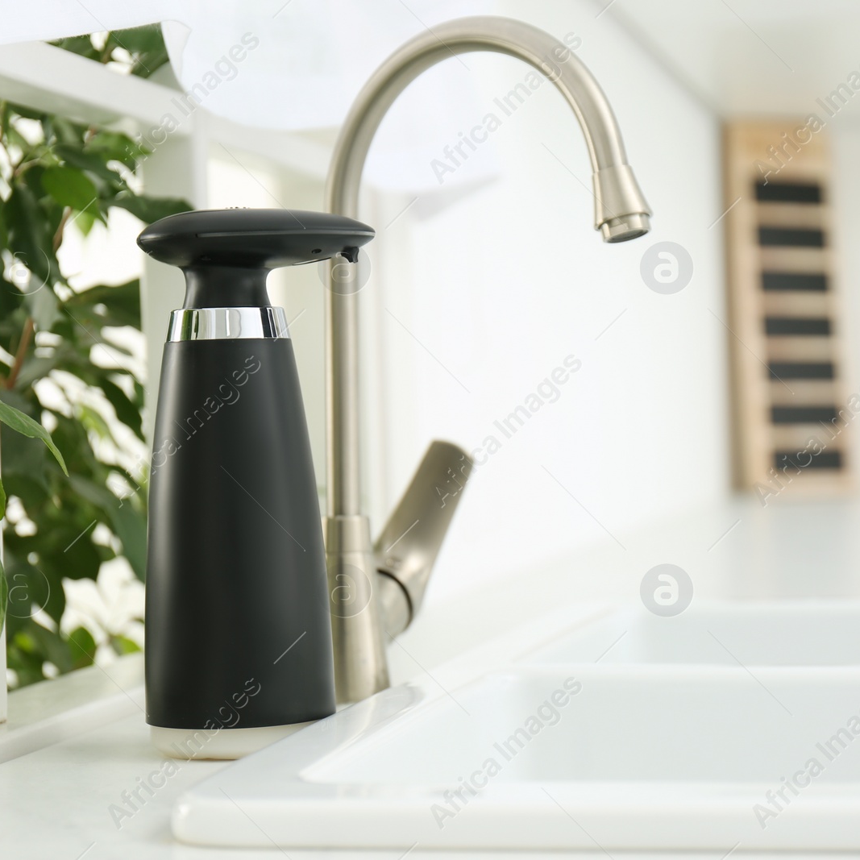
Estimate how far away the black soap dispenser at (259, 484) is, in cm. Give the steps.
Edge pixels: (256, 208), (256, 750)
Real size ~ 24.5 cm
Size in pixels = 750 - 208 = 542 px
Focal length ~ 1170 px
Distance = focal length * real size / size in pixels = 1170 * 24.5 / 542 = 52.9 cm
